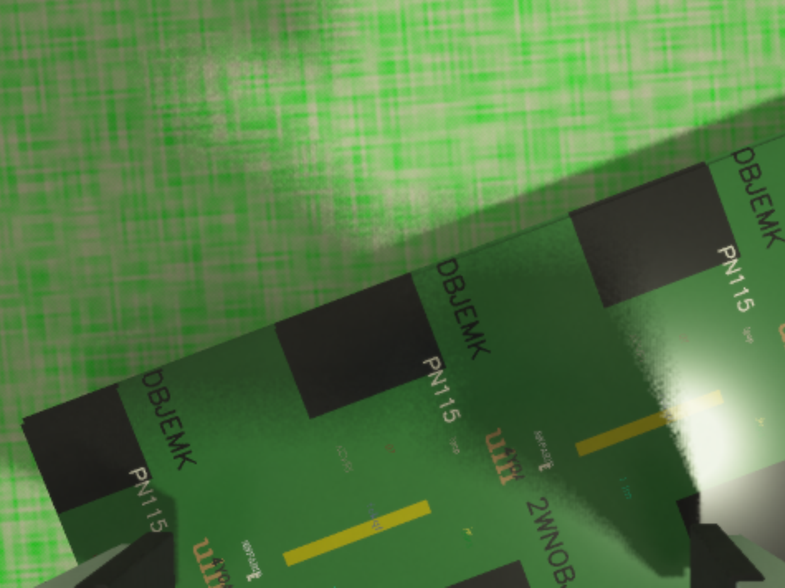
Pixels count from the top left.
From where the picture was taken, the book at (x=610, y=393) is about 13.0 cm away.
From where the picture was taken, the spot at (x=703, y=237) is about 12.9 cm away.
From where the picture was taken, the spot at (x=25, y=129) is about 14.8 cm away.
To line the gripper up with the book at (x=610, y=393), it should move 3.2 cm right and 3.0 cm up.
